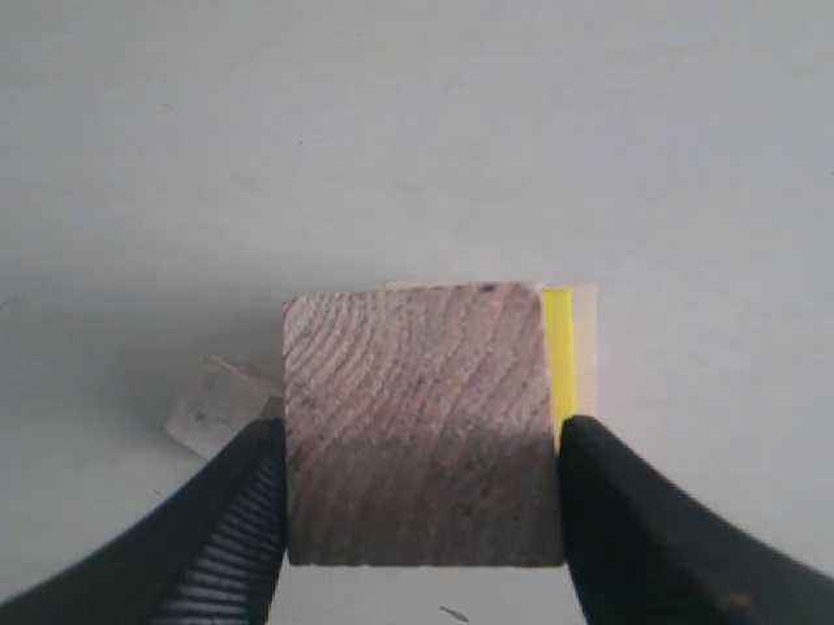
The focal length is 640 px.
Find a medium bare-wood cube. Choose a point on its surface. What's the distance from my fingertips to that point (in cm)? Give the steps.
Where the fingertips would meet: pixel (422, 467), depth ≈ 12.0 cm
Medium bare-wood cube: pixel (421, 458), depth ≈ 9.9 cm
Forward = object depth − fingertip depth = 9.9 − 12.0 = -2.1 cm
Right of the fingertips ≈ 0.0 cm
Down from the fingertips ≈ -0.7 cm
Total distance = √(forward² + right² + down²) = √((-2.1)² + 0.0² + (-0.7)²) = 2.2 cm
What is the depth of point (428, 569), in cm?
10.5
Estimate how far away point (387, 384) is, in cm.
11.1
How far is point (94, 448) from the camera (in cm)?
35.3
